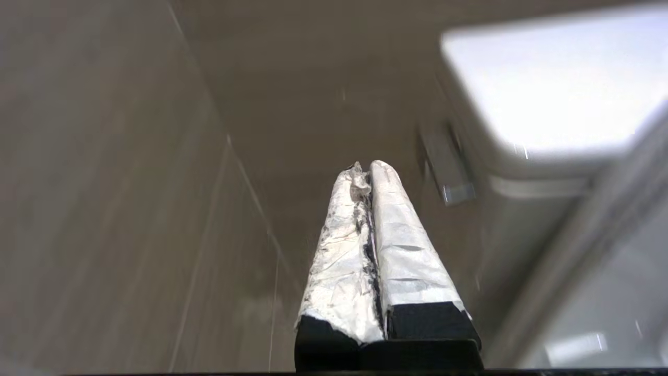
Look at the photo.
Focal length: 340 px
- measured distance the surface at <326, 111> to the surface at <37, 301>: 38.5 cm
